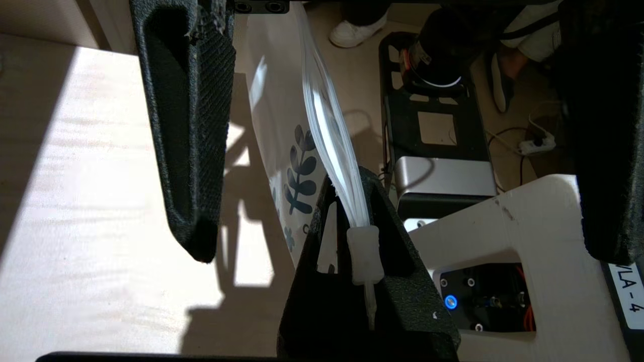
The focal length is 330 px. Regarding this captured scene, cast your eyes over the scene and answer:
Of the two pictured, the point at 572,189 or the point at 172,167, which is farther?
the point at 572,189

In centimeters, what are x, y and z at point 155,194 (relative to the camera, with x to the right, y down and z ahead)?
(-12.9, 0.6, 25.4)

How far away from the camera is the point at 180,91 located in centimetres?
7.2

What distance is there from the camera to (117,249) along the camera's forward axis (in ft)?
0.767

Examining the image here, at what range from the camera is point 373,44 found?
4.715ft

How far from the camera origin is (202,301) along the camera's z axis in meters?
0.236

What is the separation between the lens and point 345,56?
53.86 inches

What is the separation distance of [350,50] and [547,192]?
1323mm

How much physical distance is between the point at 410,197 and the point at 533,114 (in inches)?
58.20

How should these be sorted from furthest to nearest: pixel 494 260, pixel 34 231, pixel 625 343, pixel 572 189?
pixel 494 260 → pixel 34 231 → pixel 572 189 → pixel 625 343

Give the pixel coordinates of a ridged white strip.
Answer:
(327, 126)

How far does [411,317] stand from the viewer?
0.228 feet

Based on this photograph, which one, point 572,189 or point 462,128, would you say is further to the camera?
point 462,128

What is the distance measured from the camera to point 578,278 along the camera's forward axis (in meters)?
0.180

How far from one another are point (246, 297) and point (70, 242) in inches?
5.07

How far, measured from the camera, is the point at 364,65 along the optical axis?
138.0 centimetres

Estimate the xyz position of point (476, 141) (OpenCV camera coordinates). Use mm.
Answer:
(226, -66, 476)

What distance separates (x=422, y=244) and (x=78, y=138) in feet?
1.099
